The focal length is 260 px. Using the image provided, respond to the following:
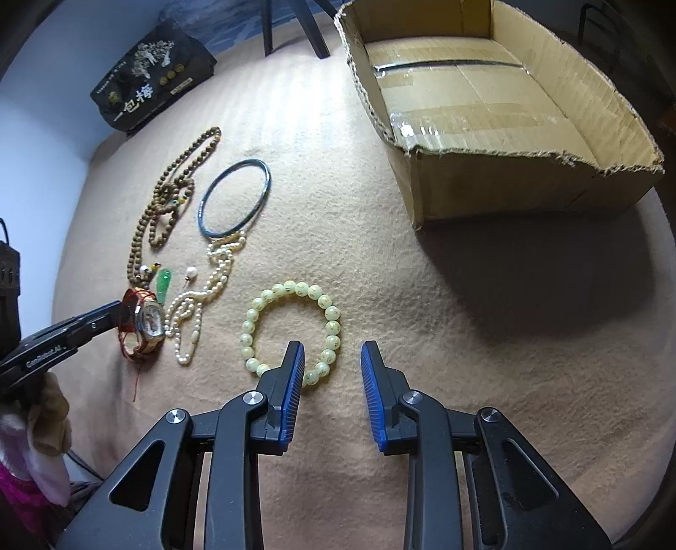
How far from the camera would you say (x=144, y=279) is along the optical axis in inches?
7.65

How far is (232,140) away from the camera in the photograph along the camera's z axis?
210 mm

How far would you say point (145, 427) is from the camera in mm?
160

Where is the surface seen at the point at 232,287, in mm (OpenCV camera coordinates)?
(-66, 4, 162)

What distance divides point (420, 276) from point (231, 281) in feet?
0.386

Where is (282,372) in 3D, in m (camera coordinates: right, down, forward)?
(-0.019, 0.034, 0.092)

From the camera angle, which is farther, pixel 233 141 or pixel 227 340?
pixel 233 141

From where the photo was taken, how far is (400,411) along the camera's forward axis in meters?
0.072

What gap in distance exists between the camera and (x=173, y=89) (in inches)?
11.83

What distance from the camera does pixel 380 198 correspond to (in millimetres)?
145

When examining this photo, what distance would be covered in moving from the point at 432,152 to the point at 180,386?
20.5cm

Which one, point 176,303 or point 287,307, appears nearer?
point 287,307

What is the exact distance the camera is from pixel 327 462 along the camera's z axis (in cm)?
11.6

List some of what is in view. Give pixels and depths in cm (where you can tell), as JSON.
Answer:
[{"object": "watch", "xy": [150, 325], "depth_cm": 16.3}, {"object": "open cardboard box", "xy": [499, 110], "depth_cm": 13.0}, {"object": "black printed packet", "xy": [152, 71]}, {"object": "pale green bead bracelet", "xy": [327, 353]}]

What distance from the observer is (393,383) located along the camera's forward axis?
85 millimetres

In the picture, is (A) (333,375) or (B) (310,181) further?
(B) (310,181)

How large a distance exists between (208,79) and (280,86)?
0.222 meters

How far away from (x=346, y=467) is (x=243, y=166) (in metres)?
0.224
